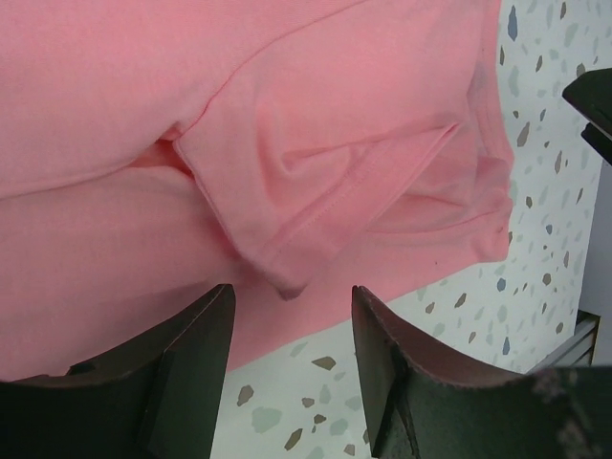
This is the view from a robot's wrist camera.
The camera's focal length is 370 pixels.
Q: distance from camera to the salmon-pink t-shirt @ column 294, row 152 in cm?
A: 17.4 cm
